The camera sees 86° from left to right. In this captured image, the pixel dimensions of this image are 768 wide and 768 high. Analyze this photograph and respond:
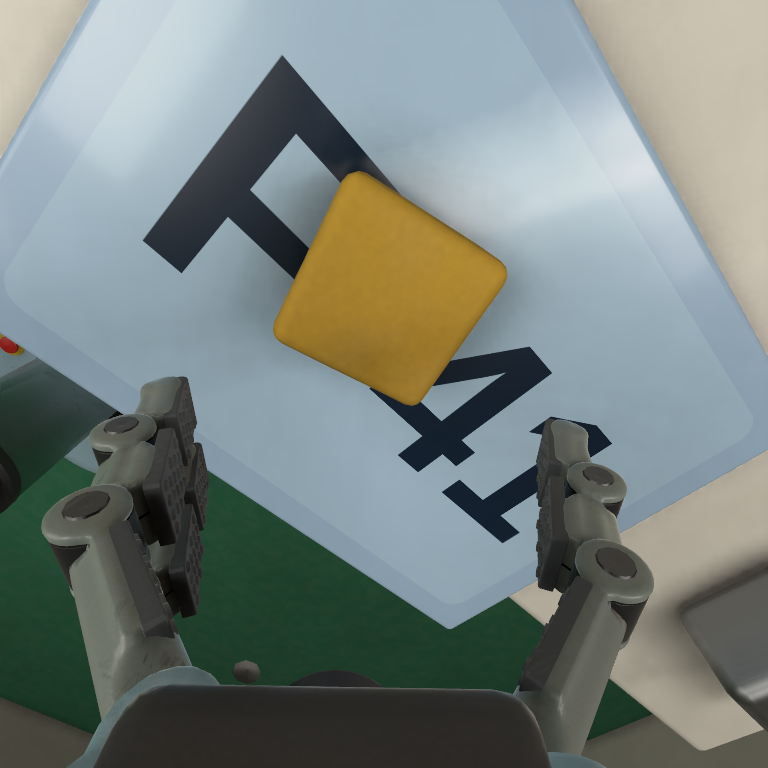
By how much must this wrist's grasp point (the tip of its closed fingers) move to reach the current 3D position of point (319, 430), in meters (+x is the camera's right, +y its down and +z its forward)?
(-0.043, 0.016, 0.158)

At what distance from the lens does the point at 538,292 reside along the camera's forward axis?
258 millimetres

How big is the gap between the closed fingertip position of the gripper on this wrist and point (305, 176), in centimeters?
15.9

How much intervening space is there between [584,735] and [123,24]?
11.85 inches

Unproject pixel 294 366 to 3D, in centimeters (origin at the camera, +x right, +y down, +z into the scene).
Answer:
(-6.0, -1.2, 27.8)

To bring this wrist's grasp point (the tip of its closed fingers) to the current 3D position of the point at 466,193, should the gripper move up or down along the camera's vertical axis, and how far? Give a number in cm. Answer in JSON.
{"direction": "up", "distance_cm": 12.5}

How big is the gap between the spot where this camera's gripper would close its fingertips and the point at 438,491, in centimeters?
20.6

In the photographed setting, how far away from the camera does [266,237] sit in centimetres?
23.9

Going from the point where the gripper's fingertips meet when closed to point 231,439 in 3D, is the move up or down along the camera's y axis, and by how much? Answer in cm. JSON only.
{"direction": "down", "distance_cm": 2.3}

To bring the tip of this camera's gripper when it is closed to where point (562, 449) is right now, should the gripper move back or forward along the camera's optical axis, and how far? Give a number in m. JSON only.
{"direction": "back", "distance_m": 0.021}

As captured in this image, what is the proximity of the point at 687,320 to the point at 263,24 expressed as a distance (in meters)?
0.30

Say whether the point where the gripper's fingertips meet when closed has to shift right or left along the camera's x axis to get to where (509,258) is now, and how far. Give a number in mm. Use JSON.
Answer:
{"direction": "right", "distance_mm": 80}

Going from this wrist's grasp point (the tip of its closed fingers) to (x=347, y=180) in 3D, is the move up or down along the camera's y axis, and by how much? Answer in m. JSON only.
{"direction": "up", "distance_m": 0.106}

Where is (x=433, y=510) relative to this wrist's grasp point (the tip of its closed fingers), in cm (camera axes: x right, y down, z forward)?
(4.6, 8.7, 19.8)

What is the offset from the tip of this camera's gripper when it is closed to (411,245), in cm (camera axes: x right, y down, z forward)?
(1.7, -8.1, 4.1)

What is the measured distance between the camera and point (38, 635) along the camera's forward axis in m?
1.62

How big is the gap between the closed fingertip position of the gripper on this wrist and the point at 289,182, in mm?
160

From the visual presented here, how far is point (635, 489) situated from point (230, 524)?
4.299 feet

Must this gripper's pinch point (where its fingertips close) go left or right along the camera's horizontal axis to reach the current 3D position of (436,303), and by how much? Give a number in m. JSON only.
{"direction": "right", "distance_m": 0.030}

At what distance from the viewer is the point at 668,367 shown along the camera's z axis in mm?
286
